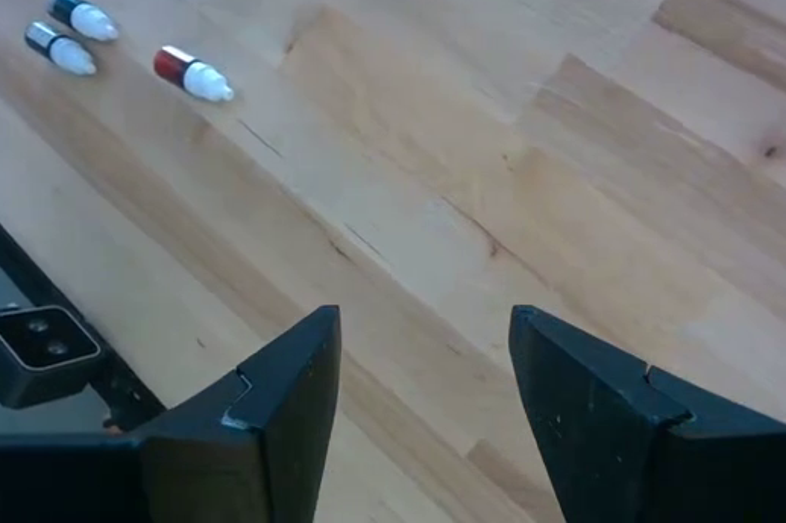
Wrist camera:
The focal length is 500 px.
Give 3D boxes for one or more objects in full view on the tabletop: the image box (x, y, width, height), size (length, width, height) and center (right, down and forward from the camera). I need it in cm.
red marker bottle: [153, 45, 82, 57]; [4.3, 1.8, 2.0]; [-10.9, -10.1, 26.9] cm

